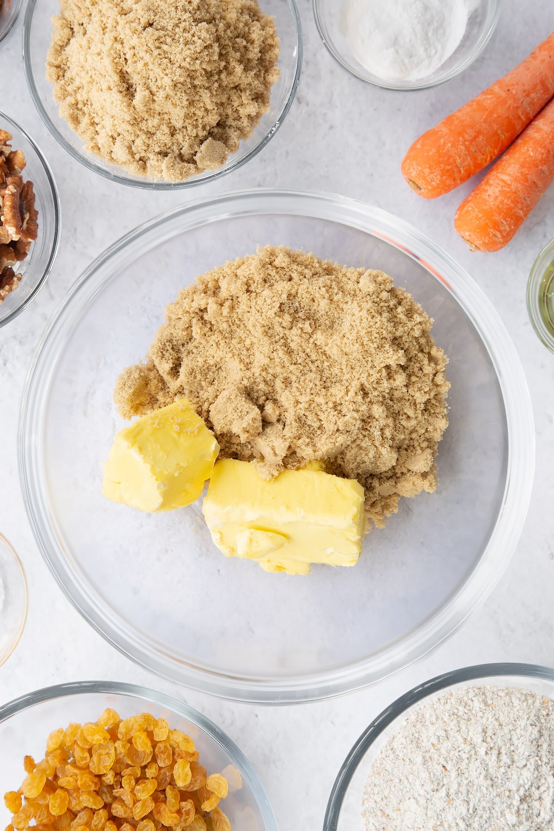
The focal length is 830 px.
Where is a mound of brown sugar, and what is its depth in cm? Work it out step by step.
Position in the image: (303, 370)
Opposite edges: (164, 323), (445, 420)
Size in the image = √((445 − 164)² + (420 − 323)²) = 297 px
True size ≈ 13.0 cm
Distance = focal length × true size ÷ size in the image = 830 × 13.0 ÷ 297 = 36.3 cm
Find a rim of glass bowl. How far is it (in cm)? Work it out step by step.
Position in the image: (504, 517)
Opposite edges: (76, 604), (491, 309)
Size in the image = √((491 − 76)² + (604 − 309)²) = 509 px
True size ≈ 24.6 cm
Distance = focal length × true size ÷ size in the image = 830 × 24.6 ÷ 509 = 40.1 cm
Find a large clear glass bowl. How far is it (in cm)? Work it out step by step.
Position in the image: (177, 548)
Opposite edges: (32, 365), (501, 569)
Size in the image = √((501 − 32)² + (569 − 365)²) = 511 px
True size ≈ 25.0 cm
Distance = focal length × true size ÷ size in the image = 830 × 25.0 ÷ 511 = 40.6 cm
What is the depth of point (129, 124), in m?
0.363
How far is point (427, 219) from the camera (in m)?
0.413
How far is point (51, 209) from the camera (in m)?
0.407
